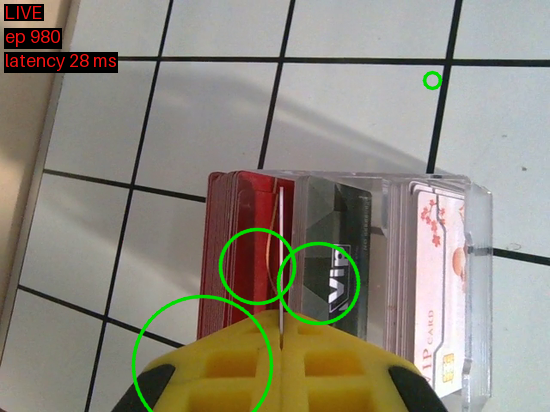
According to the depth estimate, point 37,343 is 10.6 inches from the camera.
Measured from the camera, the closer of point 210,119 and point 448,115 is point 448,115.
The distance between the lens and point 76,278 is 10.4 inches.
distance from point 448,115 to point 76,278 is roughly 11.1 inches
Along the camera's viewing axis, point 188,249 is 9.1 inches out.
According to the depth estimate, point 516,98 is 6.9 inches from the camera.
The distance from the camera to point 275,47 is 8.9 inches.
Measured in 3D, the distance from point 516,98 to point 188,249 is 8.3 inches.
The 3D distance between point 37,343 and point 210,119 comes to 9.0 inches.
